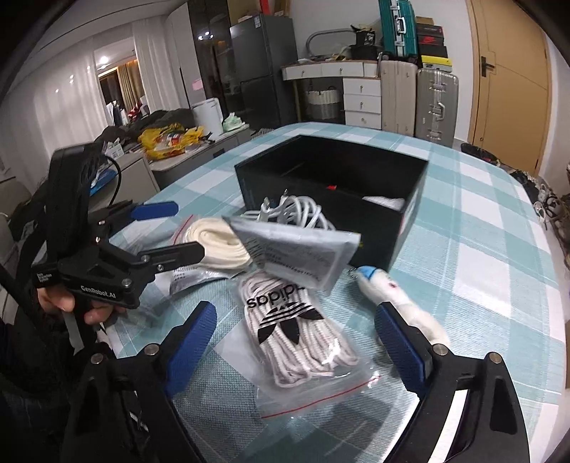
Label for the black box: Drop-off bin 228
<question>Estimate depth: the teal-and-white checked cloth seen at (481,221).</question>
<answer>Approximately 21.8 centimetres.</answer>
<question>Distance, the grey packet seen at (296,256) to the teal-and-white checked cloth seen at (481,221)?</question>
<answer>Approximately 27.0 centimetres.</answer>
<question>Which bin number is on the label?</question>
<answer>The label gives bin number 228.</answer>
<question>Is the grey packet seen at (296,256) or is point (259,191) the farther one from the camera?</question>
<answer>Point (259,191).</answer>
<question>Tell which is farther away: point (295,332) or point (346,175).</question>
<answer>Point (346,175).</answer>
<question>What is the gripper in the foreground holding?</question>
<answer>It doesn't appear to be holding anything; its fingers are open on either side of a clear packet.</answer>
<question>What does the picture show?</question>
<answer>A black open box and several packaged items sit on a table with a checked cloth, with black gripper fingers in the foreground, another gripper device at the left, and suitcases and drawers in the background.</answer>
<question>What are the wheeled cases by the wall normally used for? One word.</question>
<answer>Travel</answer>
